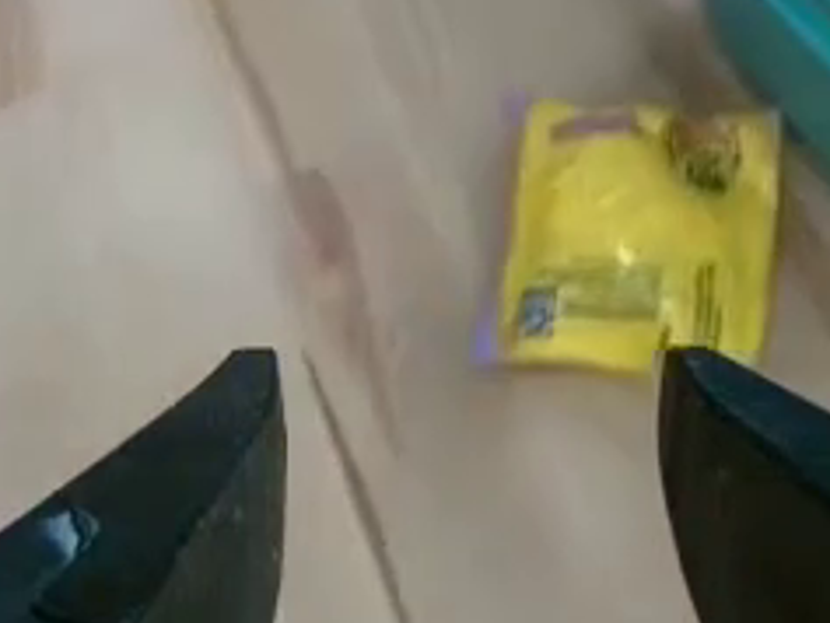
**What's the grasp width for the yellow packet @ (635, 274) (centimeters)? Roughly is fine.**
6

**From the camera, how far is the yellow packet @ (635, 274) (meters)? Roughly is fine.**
0.27

